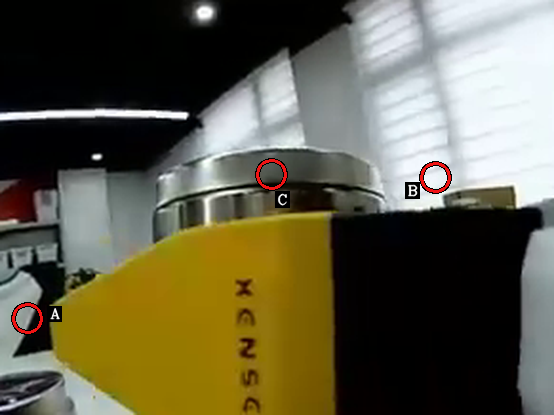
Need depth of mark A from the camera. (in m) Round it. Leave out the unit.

0.9

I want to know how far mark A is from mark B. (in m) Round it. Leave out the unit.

2.2

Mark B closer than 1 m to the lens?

nope

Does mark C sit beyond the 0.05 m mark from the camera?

yep

